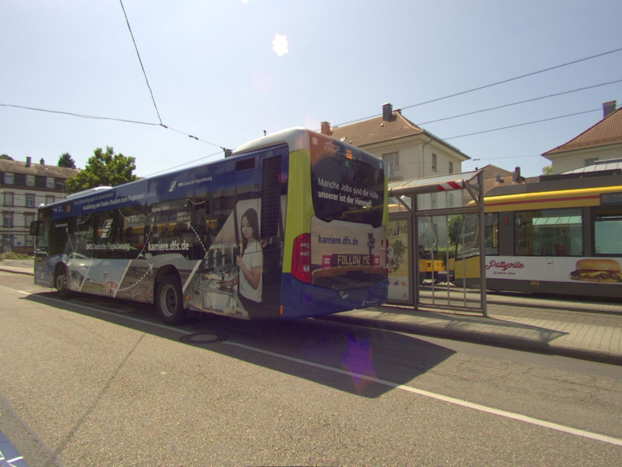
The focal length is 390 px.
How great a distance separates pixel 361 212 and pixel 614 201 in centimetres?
768

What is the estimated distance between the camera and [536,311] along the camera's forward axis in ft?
30.5

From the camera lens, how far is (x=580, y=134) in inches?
1483

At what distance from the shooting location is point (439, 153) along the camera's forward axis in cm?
3455

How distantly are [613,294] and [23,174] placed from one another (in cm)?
7823

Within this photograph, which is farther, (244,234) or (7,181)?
(7,181)

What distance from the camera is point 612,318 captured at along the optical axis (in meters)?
8.27

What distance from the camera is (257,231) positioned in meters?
5.70

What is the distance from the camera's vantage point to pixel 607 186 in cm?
1051

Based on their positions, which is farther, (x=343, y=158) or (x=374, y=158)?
(x=374, y=158)

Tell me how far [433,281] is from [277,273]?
12.9ft

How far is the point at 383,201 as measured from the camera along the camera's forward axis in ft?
22.9

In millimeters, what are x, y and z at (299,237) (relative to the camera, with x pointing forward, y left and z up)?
(5236, 160, -50)

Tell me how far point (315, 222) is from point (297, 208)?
333 mm

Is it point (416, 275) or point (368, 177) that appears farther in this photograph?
point (416, 275)

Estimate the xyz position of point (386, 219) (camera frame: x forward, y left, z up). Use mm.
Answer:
(6942, -1322, 244)

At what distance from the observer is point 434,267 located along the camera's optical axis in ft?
26.9

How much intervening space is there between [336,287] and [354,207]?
131cm

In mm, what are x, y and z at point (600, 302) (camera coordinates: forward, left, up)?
(9835, -7021, -1641)

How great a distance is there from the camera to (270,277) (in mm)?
5414

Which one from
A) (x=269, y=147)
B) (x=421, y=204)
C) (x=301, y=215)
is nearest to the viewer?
(x=301, y=215)

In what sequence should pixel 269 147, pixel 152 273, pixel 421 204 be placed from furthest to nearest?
pixel 421 204 > pixel 152 273 > pixel 269 147

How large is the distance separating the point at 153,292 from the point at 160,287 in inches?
11.6
